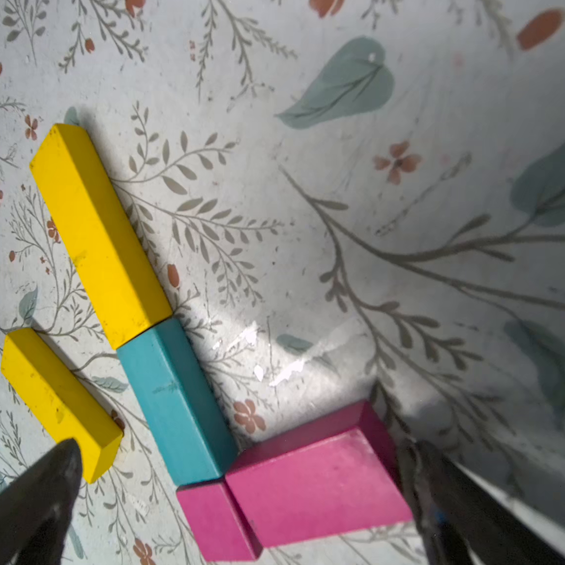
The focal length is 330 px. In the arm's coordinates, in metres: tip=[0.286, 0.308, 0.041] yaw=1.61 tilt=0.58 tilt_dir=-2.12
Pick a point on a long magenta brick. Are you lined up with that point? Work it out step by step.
Long magenta brick: pixel (314, 486)
Going straight down, the gripper lands at: (294, 404)
Offset right in the image ≈ 0.013 m
Offset up in the image ≈ -0.016 m
Image right, in the arm's axes = (cos(yaw), sin(yaw)) = (cos(1.61), sin(1.61)) = (-0.039, 0.999)
Image up, in the arm's axes = (-sin(yaw), cos(yaw)) = (-0.999, -0.039)
Move = offset right * image right + offset up * image up = 0.013 * (-0.039, 0.999) + (-0.016) * (-0.999, -0.039) = (0.015, 0.014) m
Target = tip + move = (0.286, 0.308) + (0.015, 0.014) = (0.301, 0.322) m
Distance to move = sqrt(0.015^2 + 0.014^2) = 0.021 m
Lined up (within 0.02 m)? 0.021 >= 0.02, so no
